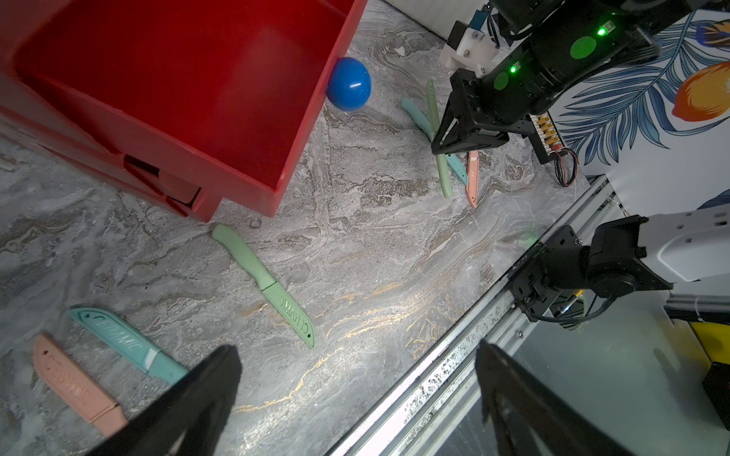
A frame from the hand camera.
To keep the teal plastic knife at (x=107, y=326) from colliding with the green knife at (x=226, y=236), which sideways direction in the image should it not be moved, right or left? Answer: right
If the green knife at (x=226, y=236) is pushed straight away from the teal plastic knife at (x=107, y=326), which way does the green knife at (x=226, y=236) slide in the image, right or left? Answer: right
